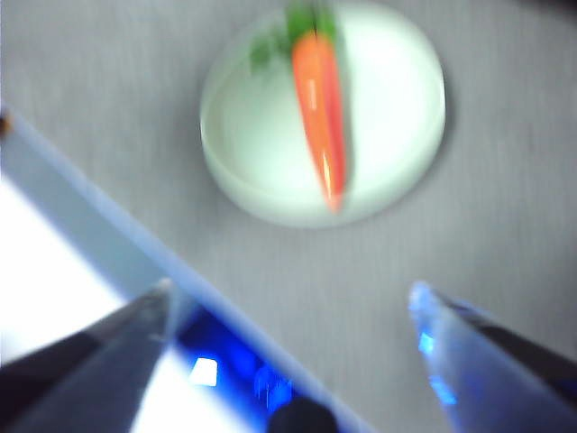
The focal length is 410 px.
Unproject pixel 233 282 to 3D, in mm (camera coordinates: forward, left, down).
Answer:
(322, 49, 54)

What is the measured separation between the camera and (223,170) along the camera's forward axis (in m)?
0.357

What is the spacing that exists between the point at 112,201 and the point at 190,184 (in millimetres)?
75

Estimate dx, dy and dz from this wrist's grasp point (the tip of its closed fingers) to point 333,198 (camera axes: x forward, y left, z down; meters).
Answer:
(0.178, -0.029, -0.039)

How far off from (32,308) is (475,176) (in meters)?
0.378

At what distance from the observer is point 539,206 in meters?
0.294

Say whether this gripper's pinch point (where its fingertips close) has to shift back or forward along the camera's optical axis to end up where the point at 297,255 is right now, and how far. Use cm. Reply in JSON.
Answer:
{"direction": "forward", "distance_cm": 18.5}

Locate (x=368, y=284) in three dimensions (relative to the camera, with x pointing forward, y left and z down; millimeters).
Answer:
(301, -54, 51)

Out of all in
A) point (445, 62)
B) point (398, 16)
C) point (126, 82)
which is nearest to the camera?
point (445, 62)

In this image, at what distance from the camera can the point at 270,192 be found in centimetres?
33.3

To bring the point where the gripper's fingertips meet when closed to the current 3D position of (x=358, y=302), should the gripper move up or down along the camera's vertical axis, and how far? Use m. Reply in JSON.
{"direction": "down", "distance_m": 0.038}

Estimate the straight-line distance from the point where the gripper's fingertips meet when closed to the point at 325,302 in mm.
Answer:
175

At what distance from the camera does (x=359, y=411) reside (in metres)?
0.071

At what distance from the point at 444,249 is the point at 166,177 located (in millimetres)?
243

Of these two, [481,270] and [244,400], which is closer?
[244,400]

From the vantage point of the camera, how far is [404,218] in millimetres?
312

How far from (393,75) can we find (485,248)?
6.48 inches

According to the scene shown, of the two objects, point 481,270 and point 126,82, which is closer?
point 481,270

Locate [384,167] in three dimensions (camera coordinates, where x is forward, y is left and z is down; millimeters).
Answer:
(321, -70, -38)

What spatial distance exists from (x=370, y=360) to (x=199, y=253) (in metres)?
0.269

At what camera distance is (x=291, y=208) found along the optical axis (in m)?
0.323

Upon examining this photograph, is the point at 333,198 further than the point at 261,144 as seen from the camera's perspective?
No

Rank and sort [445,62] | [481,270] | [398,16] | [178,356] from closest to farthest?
[481,270] < [178,356] < [445,62] < [398,16]

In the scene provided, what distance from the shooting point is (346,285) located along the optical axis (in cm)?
30.4

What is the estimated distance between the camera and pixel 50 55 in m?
0.451

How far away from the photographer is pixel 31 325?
1.122 ft

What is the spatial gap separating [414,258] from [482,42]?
0.653 feet
